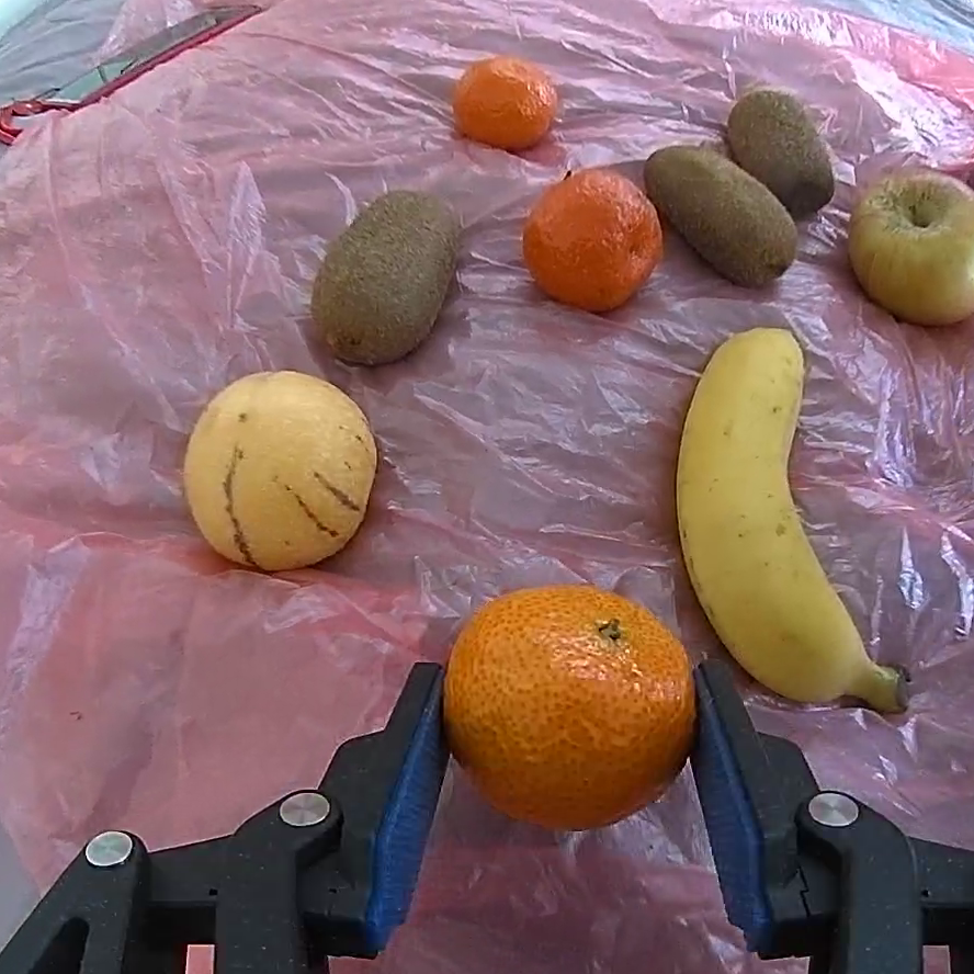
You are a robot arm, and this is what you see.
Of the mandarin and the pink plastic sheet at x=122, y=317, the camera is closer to the mandarin.
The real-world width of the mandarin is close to 41 mm.
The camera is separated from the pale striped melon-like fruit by 149 mm.
